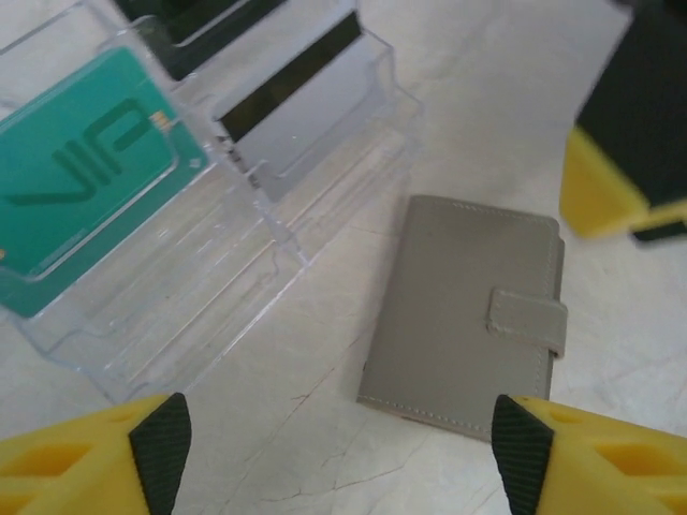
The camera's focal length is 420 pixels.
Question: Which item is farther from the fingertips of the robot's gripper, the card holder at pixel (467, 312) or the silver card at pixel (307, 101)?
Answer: The silver card

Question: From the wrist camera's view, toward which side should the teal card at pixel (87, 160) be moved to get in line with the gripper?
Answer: Right

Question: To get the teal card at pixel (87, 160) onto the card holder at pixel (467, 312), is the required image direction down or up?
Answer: Down

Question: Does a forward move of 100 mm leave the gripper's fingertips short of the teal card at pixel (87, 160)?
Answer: No

